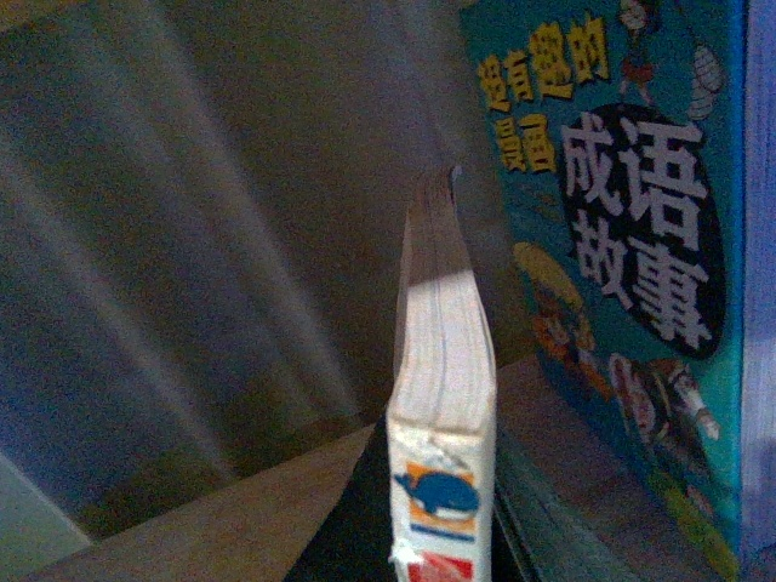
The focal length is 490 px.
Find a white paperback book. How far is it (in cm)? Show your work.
Position in the image: (443, 400)
Edges: (395, 375), (495, 375)
Apparent size = 495 − 395 = 100 px
True size ≈ 1.4 cm
Distance = focal length × true size ÷ apparent size = 490 × 1.4 ÷ 100 = 6.9 cm
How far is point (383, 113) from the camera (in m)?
0.385
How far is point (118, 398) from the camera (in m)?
0.445
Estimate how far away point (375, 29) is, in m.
0.357
